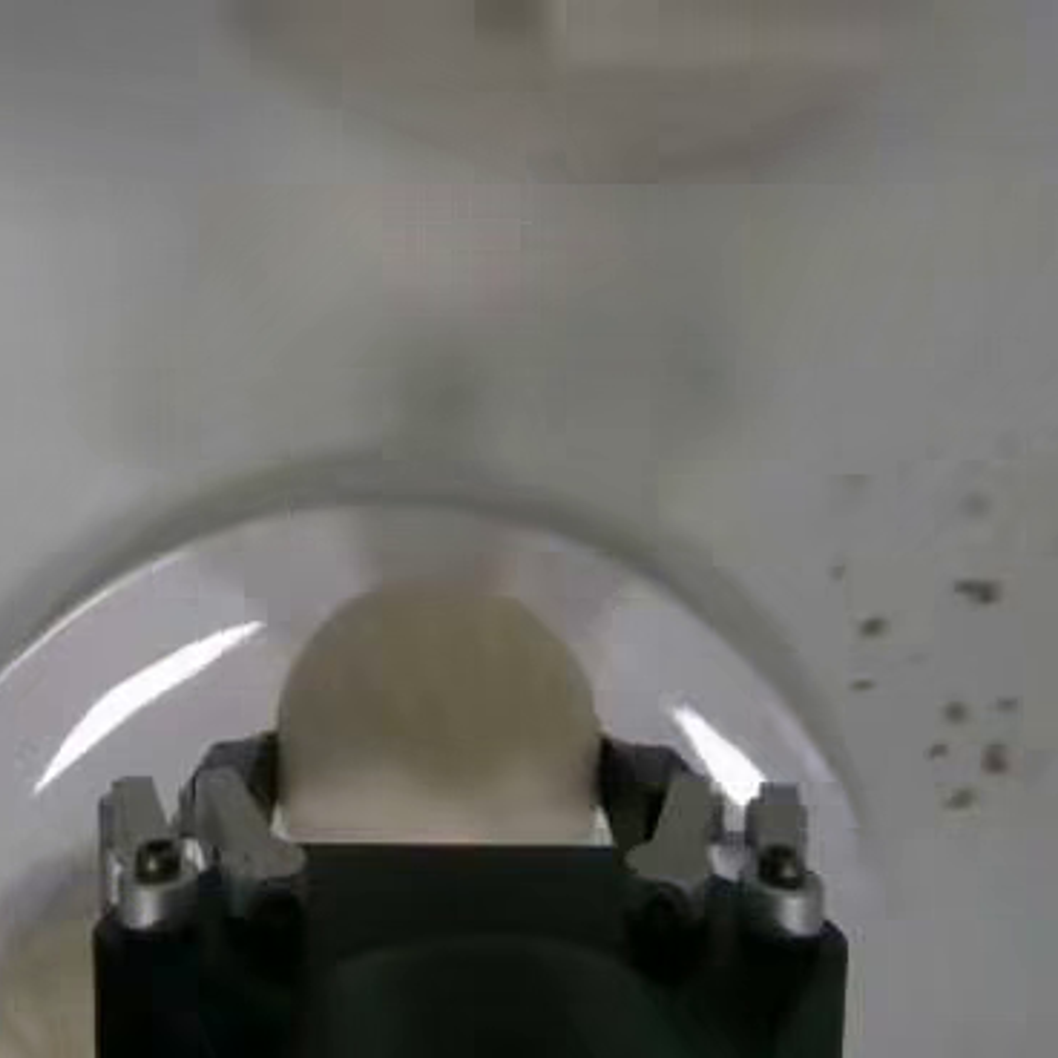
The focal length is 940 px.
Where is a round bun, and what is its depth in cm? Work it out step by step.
Location: (429, 705)
Edges: (277, 714), (596, 714)
Span in the image = 596 - 277 = 319 px
Physical span: about 7.7 cm
Distance = focal length * physical span / span in the image = 940 * 7.7 / 319 = 22.7 cm
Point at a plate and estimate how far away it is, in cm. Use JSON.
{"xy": [38, 748], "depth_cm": 29.3}
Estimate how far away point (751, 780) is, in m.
0.300
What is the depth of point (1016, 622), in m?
0.325
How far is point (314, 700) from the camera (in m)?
0.230
